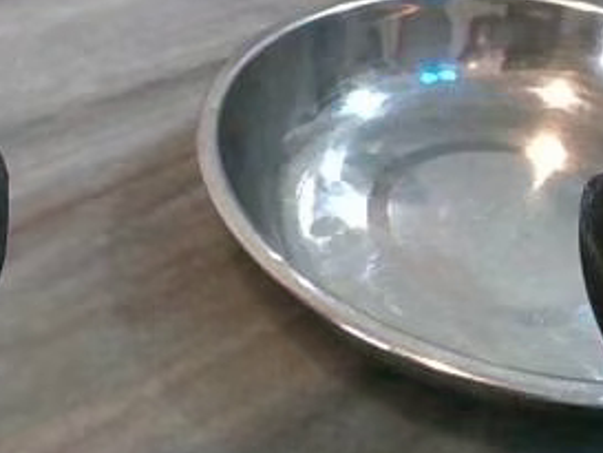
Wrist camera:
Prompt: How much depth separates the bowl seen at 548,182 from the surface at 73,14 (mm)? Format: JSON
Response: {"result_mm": 66}

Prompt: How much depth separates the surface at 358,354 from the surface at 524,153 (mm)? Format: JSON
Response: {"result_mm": 50}

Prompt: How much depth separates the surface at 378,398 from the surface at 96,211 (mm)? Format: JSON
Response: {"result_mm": 37}

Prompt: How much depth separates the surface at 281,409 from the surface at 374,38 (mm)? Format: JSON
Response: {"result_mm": 79}

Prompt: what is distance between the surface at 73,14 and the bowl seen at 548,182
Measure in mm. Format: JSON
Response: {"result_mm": 170}

